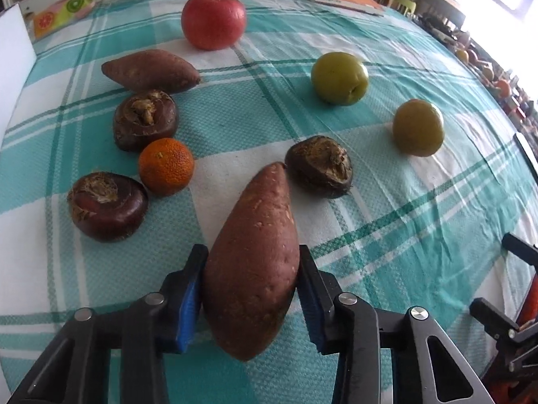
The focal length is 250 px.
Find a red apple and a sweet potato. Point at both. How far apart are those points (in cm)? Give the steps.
Red apple: at (213, 21), depth ≈ 19.2 cm
Sweet potato: at (253, 260), depth ≈ 8.9 cm
Difference in the image plane ≈ 18.6 cm
Depth difference = 19.2 - 8.9 = 10.3 cm
Distance = √(difference in the image plane² + depth difference²) = √(18.6² + 10.3²) = 21.3 cm
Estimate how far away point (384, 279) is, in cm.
12.5
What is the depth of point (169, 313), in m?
0.07
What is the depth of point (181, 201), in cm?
14.0
